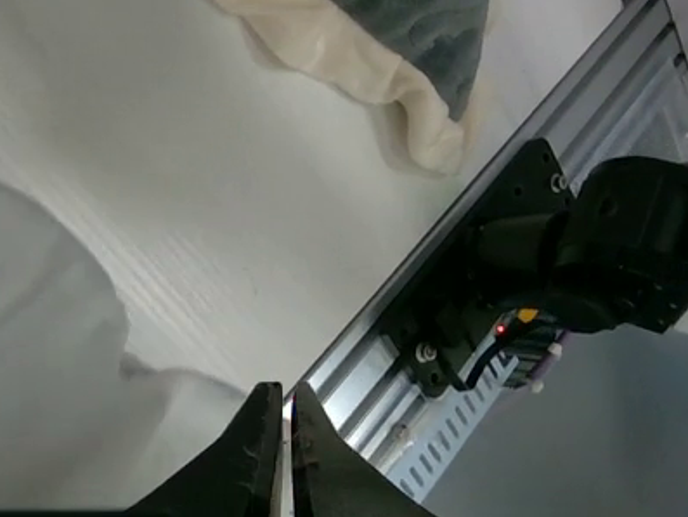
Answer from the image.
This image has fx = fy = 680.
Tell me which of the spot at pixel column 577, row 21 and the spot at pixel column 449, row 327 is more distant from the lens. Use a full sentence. Measured from the camera, the farther of the spot at pixel column 577, row 21 and the spot at pixel column 449, row 327 is the spot at pixel column 577, row 21.
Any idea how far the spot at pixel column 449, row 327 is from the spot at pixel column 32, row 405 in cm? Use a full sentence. Taking depth into account, the spot at pixel column 449, row 327 and the spot at pixel column 32, row 405 are 25.6 cm apart.
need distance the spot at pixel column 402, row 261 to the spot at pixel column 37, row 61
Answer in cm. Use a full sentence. The distance from the spot at pixel column 402, row 261 to the spot at pixel column 37, row 61 is 24.1 cm.
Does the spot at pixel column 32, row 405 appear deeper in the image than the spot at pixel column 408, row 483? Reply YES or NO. NO
